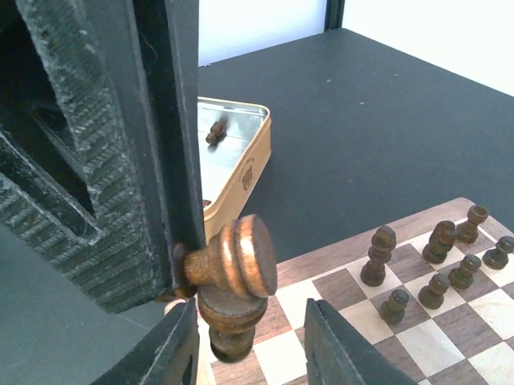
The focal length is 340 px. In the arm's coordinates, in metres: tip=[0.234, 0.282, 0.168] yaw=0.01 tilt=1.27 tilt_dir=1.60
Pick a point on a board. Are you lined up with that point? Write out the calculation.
Board: pixel (458, 347)
Where the gripper would land if lowered straight down: (251, 319)
Gap right in the picture ≈ 0.130 m
Gap up in the picture ≈ 0.048 m, ignoring height (the point only appears below the landing spot because of the viewpoint)
Picture right, in the arm's axes = (cos(yaw), sin(yaw)) = (cos(0.01), sin(0.01)) = (1.000, 0.010)
Picture up, in the arm's axes = (-sin(yaw), cos(yaw)) = (-0.010, 1.000)
Move = gap right * picture right + gap up * picture up = 0.130 * (1.000, 0.010) + 0.048 * (-0.010, 1.000) = (0.130, 0.049) m
Target = tip + move = (0.234, 0.282) + (0.130, 0.049) = (0.364, 0.331) m
Length of the move = sqrt(0.130^2 + 0.049^2) = 0.139 m
Lined up (within 0.02 m)? 0.139 >= 0.02, so no
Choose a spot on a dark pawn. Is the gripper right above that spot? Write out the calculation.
Dark pawn: pixel (384, 240)
Where the gripper would land if lowered straight down: (251, 319)
Gap right in the picture ≈ 0.086 m
Gap up in the picture ≈ 0.099 m
Picture right, in the arm's axes = (cos(yaw), sin(yaw)) = (cos(0.01), sin(0.01)) = (1.000, 0.010)
Picture up, in the arm's axes = (-sin(yaw), cos(yaw)) = (-0.010, 1.000)
Move = gap right * picture right + gap up * picture up = 0.086 * (1.000, 0.010) + 0.099 * (-0.010, 1.000) = (0.085, 0.100) m
Target = tip + move = (0.234, 0.282) + (0.085, 0.100) = (0.319, 0.382) m
Length of the move = sqrt(0.085^2 + 0.100^2) = 0.131 m
Lined up (within 0.02 m)? 0.131 >= 0.02, so no
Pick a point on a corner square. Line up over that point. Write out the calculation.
Corner square: pixel (282, 358)
Where the gripper would land if lowered straight down: (251, 319)
Gap right in the picture ≈ 0.015 m
Gap up in the picture ≈ 0.044 m, ignoring height (the point only appears below the landing spot because of the viewpoint)
Picture right, in the arm's axes = (cos(yaw), sin(yaw)) = (cos(0.01), sin(0.01)) = (1.000, 0.010)
Picture up, in the arm's axes = (-sin(yaw), cos(yaw)) = (-0.010, 1.000)
Move = gap right * picture right + gap up * picture up = 0.015 * (1.000, 0.010) + 0.044 * (-0.010, 1.000) = (0.015, 0.044) m
Target = tip + move = (0.234, 0.282) + (0.015, 0.044) = (0.249, 0.326) m
Length of the move = sqrt(0.015^2 + 0.044^2) = 0.046 m
Lined up before moving (within 0.02 m)? 0.046 >= 0.02, so no
